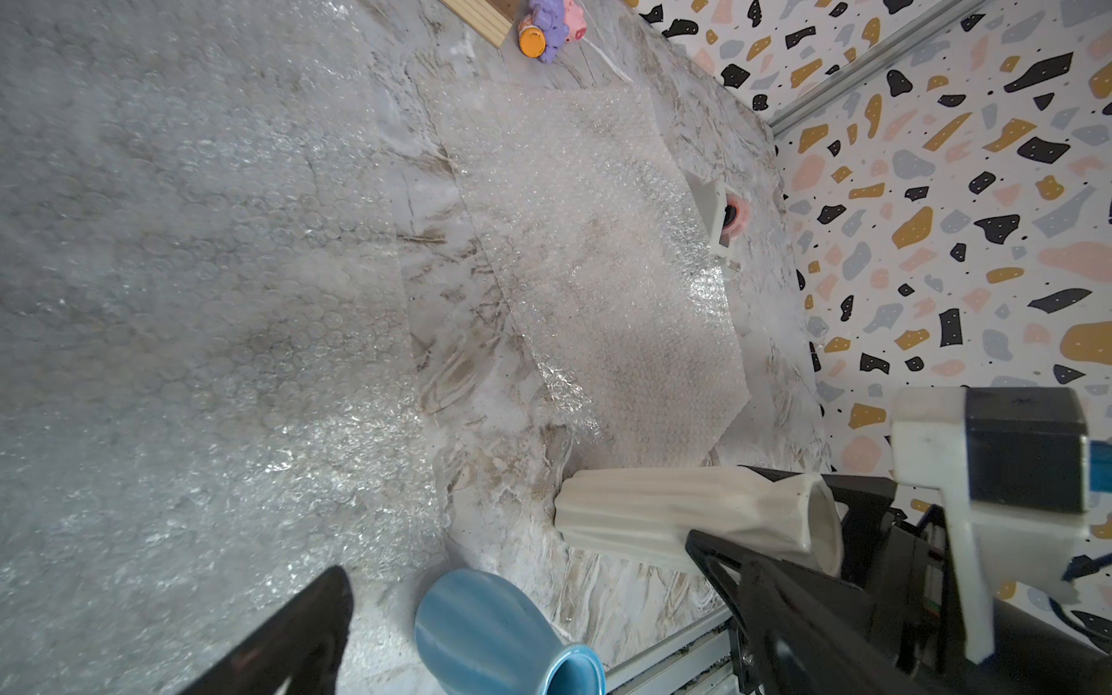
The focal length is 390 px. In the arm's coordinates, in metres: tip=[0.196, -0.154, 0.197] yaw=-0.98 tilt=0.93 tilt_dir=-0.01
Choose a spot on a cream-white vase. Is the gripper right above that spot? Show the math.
Cream-white vase: at (627, 512)
Where the gripper would land: (370, 505)
Gap right in the image ≈ 0.134 m
Gap up in the image ≈ -0.006 m
Image right, in the arm's axes = (cos(yaw), sin(yaw)) = (cos(-0.98), sin(-0.98)) = (0.557, -0.830)
Image up, in the arm's axes = (-sin(yaw), cos(yaw)) = (0.830, 0.557)
Move = gap right * image right + gap up * image up = 0.134 * (0.557, -0.830) + (-0.006) * (0.830, 0.557) = (0.070, -0.115) m
Target = tip + move = (0.196, -0.154) + (0.070, -0.115) = (0.266, -0.269) m
Length of the move = sqrt(0.070^2 + (-0.115)^2) = 0.135 m
Lined up (within 0.02 m)? 0.135 >= 0.02, so no
